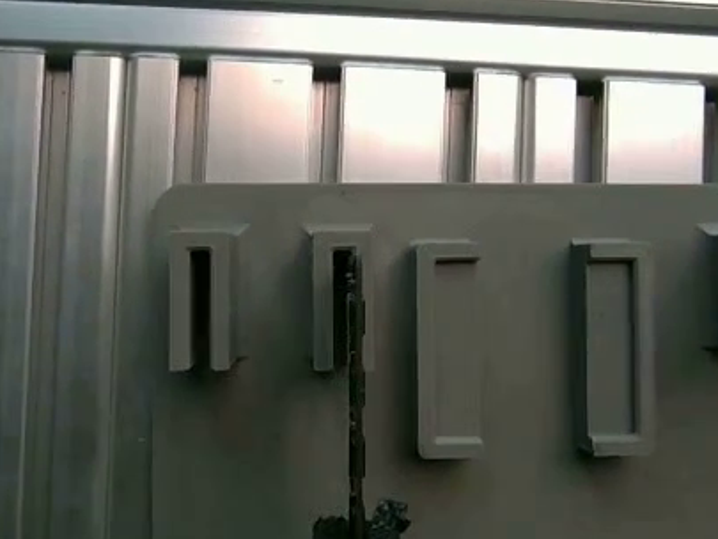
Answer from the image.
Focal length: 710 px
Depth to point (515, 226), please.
Roughly 0.205 m.
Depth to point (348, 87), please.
Roughly 0.206 m.
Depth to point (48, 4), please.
Roughly 0.196 m.
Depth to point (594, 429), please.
Roughly 0.199 m.
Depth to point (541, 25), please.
Roughly 0.213 m.
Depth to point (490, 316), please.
Roughly 0.205 m.
